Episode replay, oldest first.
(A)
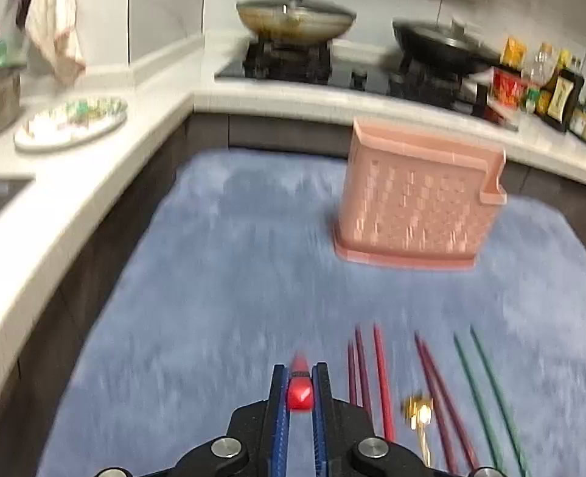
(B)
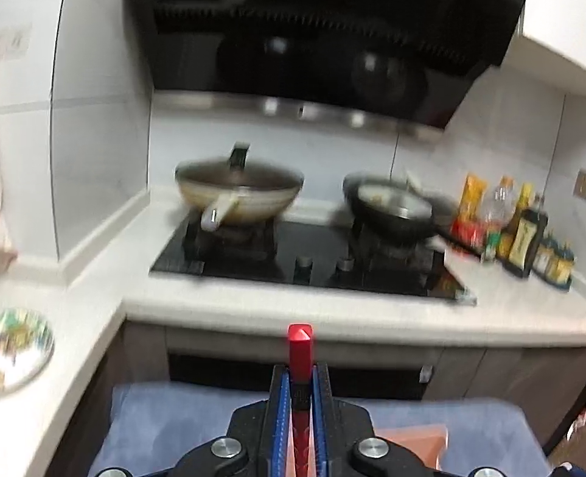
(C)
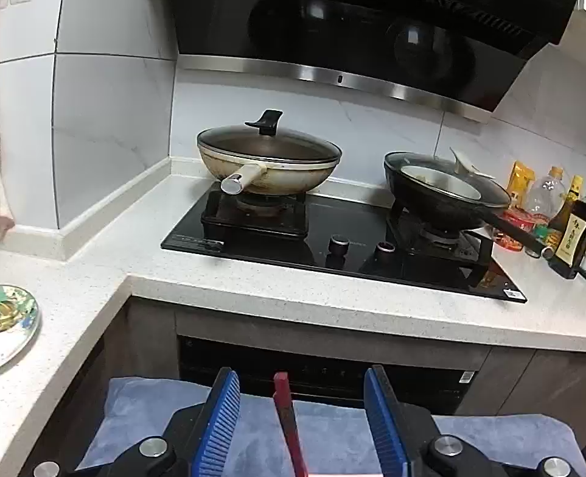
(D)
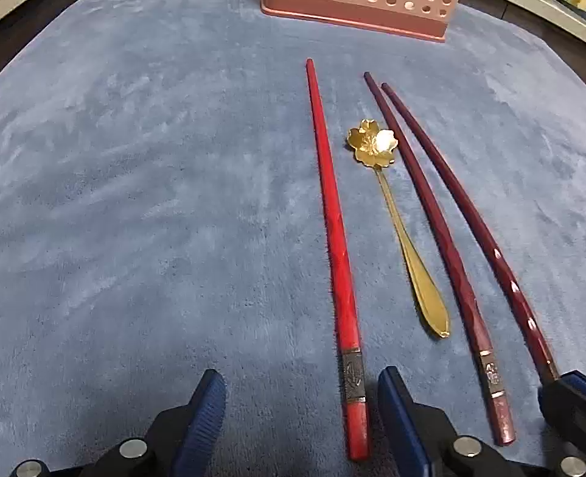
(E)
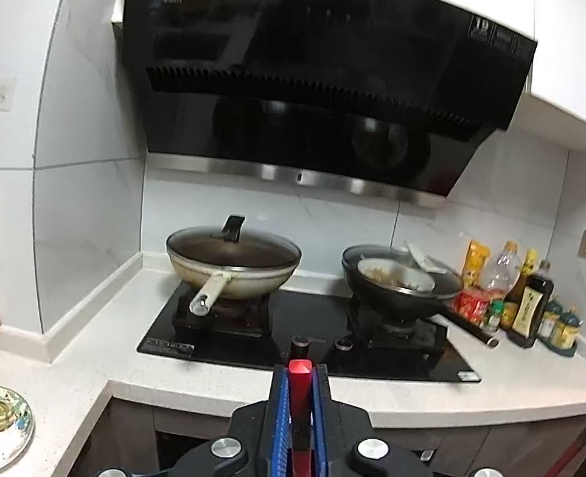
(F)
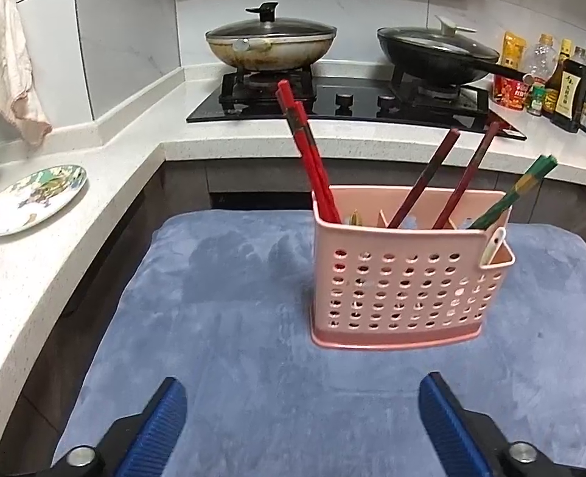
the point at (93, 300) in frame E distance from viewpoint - 78 cm.
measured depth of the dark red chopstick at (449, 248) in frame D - 16 cm.
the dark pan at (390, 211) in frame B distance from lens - 86 cm.
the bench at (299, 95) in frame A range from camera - 73 cm.
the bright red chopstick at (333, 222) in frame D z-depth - 16 cm.
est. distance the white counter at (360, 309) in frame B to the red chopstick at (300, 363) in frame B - 65 cm.
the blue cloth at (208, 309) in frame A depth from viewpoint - 35 cm.
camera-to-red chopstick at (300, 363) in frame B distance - 11 cm.
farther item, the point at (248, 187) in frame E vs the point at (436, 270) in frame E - The point at (248, 187) in frame E.
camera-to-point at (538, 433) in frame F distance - 26 cm.
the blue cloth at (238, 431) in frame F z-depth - 29 cm.
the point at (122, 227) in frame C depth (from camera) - 73 cm.
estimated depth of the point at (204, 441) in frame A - 25 cm.
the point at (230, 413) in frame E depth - 60 cm.
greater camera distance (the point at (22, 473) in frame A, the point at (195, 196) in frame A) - The point at (195, 196) in frame A.
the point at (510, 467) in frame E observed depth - 71 cm.
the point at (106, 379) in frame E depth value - 58 cm.
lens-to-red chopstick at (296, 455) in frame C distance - 21 cm.
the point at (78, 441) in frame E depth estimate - 44 cm.
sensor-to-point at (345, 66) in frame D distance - 25 cm.
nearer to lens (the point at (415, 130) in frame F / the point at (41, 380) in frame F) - The point at (41, 380) in frame F.
